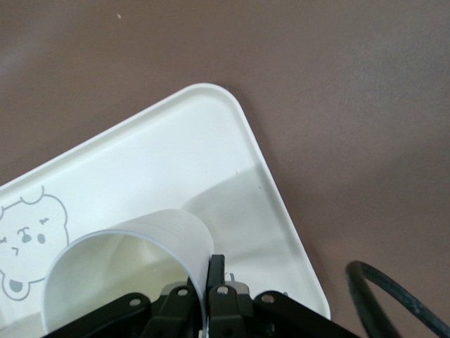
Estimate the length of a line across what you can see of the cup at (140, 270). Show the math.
Physical size ≈ 7.4 cm
Endpoints: (49, 269), (206, 272)
Size in pixels = √((206 − 49)² + (272 − 269)²) = 157 px
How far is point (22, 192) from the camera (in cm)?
25.6
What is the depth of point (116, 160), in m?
0.236
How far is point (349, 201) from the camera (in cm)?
20.5
